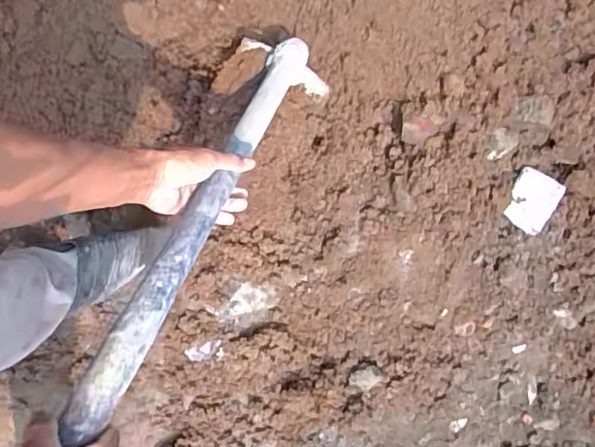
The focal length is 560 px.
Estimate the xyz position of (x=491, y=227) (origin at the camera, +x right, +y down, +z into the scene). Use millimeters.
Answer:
(396, 9, 1142)

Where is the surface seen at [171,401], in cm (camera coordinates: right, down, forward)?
(-26.5, 37.4, 117.9)

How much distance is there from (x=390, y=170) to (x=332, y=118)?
0.525ft

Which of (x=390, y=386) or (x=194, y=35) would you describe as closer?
(x=194, y=35)

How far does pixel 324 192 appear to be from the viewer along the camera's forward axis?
1.166m

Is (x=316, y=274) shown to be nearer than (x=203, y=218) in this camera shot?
No

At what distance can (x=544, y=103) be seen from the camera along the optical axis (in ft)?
3.467

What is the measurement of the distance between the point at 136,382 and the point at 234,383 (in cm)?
20.4

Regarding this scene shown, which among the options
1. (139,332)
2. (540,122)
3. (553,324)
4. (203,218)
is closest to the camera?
(139,332)

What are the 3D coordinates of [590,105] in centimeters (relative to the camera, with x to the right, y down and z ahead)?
(55.1, -22.2, 105.3)

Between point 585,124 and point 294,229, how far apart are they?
59.6cm

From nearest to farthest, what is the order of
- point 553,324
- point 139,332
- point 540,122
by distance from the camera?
point 139,332, point 540,122, point 553,324

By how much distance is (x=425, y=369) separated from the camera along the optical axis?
4.035 ft

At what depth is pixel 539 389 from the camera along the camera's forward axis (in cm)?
126.5

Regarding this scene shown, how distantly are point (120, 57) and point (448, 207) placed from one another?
711 mm

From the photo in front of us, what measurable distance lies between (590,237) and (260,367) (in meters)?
0.735

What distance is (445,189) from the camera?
1.097 meters

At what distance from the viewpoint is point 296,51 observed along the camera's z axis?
893 millimetres

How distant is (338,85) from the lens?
1118 millimetres

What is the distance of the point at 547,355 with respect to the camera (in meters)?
1.243

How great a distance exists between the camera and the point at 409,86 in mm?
1125

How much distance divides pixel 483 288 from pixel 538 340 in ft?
0.590
